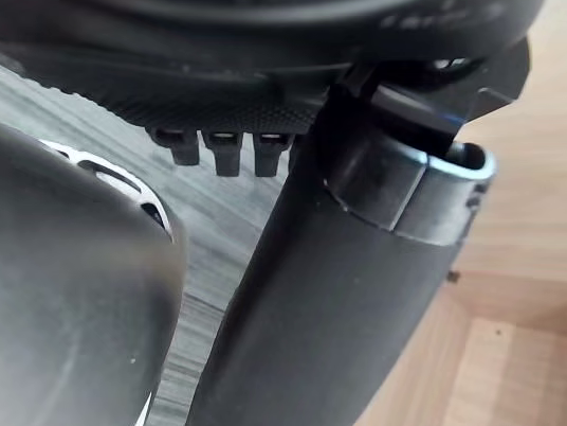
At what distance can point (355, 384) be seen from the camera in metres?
0.061

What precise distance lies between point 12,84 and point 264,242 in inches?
24.61

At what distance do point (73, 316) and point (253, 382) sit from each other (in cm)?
5.7

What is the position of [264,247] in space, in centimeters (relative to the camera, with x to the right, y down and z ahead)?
(-0.4, 0.7, 6.0)

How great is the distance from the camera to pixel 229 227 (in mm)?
656

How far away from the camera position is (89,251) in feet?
0.304

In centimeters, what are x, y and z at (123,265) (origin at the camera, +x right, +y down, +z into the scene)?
(-5.2, 1.7, 10.1)

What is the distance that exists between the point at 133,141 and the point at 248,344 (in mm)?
593

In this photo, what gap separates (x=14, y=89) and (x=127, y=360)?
0.584 m

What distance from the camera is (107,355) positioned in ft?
0.297

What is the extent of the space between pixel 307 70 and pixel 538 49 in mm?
429

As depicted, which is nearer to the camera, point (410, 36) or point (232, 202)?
point (410, 36)

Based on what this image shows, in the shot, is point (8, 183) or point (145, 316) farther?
point (145, 316)

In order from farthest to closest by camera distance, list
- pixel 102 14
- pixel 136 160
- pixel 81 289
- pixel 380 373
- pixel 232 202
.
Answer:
pixel 232 202 → pixel 136 160 → pixel 81 289 → pixel 380 373 → pixel 102 14

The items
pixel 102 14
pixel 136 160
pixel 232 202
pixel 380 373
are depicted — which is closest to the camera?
pixel 102 14

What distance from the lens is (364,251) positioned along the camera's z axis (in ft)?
0.166

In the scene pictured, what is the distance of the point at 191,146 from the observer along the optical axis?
4.82 inches

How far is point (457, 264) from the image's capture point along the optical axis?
70.3 cm

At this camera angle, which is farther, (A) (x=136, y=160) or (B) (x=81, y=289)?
(A) (x=136, y=160)

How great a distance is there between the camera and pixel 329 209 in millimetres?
51

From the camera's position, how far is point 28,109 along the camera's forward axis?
1.609 feet

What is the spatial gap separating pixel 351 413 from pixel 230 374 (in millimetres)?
27

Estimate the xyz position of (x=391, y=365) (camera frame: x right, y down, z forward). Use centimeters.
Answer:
(2.2, 3.1, 6.4)
